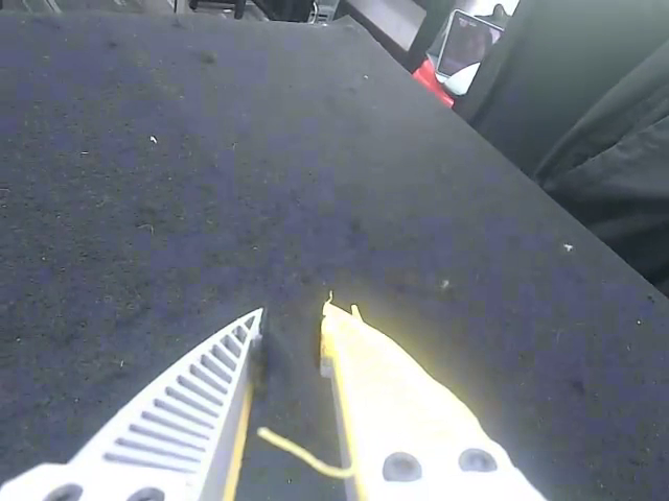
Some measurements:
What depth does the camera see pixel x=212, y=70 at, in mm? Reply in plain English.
Pixel x=212, y=70 appears at a camera distance of 387 mm.
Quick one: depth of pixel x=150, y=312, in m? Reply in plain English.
The depth of pixel x=150, y=312 is 0.227 m.
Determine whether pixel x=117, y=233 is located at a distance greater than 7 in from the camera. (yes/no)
Yes.
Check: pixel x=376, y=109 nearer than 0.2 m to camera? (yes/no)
No.
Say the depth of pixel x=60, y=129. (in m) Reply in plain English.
Pixel x=60, y=129 lies at roughly 0.286 m from the camera.
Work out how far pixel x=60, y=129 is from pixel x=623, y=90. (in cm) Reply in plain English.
Between pixel x=60, y=129 and pixel x=623, y=90, the distance is 50.0 cm.
